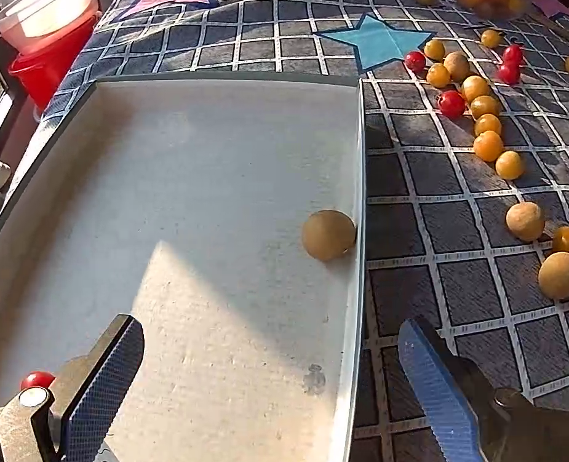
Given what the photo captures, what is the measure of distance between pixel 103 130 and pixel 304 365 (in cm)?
22.9

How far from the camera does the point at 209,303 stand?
0.185 metres

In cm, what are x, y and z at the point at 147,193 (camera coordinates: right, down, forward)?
(-8.7, -2.3, 22.9)

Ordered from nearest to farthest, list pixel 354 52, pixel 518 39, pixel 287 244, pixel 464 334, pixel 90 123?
pixel 464 334
pixel 287 244
pixel 90 123
pixel 354 52
pixel 518 39

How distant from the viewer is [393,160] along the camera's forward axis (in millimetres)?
241

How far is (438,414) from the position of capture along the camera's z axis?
0.259 feet

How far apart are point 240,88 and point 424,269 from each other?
0.174m

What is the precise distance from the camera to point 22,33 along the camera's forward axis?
0.778 meters

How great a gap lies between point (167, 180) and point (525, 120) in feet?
0.948

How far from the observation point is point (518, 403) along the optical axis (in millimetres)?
66

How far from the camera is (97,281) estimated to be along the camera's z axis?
7.59 inches

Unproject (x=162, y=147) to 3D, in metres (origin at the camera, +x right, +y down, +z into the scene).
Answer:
(-0.086, -0.059, 0.254)

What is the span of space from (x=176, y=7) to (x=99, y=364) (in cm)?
46.3

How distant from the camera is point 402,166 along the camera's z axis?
0.238 meters

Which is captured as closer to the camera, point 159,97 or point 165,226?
point 165,226

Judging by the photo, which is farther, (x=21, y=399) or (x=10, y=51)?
(x=10, y=51)

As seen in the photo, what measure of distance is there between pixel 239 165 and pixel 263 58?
143mm

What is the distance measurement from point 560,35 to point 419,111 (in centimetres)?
35.1

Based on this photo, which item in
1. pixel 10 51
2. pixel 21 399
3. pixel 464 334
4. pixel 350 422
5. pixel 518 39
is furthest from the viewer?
pixel 10 51

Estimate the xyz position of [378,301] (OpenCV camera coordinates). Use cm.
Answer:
(4.8, 3.6, 18.8)

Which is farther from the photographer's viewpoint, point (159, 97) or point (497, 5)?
point (497, 5)

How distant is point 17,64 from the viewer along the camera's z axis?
0.877 meters

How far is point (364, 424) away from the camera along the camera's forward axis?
153mm
